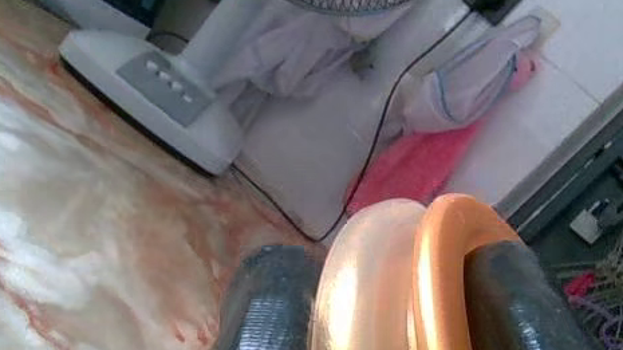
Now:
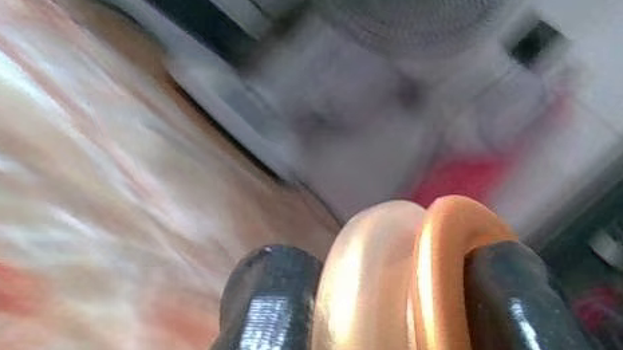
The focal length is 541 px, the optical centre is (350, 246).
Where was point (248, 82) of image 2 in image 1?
[162, 54]
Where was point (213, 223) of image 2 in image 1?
[105, 263]
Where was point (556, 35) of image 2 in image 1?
out of view
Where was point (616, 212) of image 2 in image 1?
[593, 184]
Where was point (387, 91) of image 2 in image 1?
[332, 55]
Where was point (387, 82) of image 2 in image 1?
[331, 44]
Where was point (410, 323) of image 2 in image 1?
moved
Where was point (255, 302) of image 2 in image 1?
on the gripper
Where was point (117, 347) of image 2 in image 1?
out of view
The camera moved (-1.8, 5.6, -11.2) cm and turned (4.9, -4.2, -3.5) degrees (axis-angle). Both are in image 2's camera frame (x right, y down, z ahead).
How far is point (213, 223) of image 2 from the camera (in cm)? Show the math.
In image 1: (105, 263)
Lens distortion: small
Without the rotation = (105, 263) rotated by (-4.9, 4.2, 3.5) degrees = (148, 295)
Shift in y = 295 − 223 = 72 px
Pixels from centre = 295 − 246 = 49 px
Depth = (focal length × move down − pixels from centre × move ahead) ÷ shift = (541 × 5.6 − 49 × (-11.2)) ÷ 72 = (3029.6 − (-548.8)) ÷ 72 = 3578.4 ÷ 72 = 49.7 cm
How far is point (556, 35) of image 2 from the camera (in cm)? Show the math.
In image 1: out of view, so can't triangulate
Depth by eye ≈ 95.4 cm
